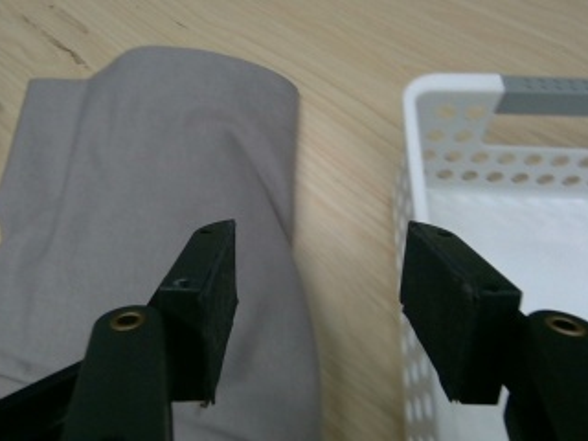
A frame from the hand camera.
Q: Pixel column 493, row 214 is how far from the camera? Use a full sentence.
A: The distance between the lens and pixel column 493, row 214 is 237 millimetres.
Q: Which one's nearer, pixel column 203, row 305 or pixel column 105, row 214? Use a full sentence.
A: Of pixel column 105, row 214 and pixel column 203, row 305, the one nearer the lens is pixel column 203, row 305.
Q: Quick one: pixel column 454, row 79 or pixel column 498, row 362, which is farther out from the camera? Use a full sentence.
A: Of the two, pixel column 498, row 362 and pixel column 454, row 79, the farther is pixel column 454, row 79.
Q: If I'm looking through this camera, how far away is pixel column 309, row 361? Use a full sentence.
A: Along the camera's viewing axis, pixel column 309, row 361 is 173 millimetres out.
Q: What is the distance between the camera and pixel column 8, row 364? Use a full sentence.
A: Measured from the camera, pixel column 8, row 364 is 171 millimetres away.
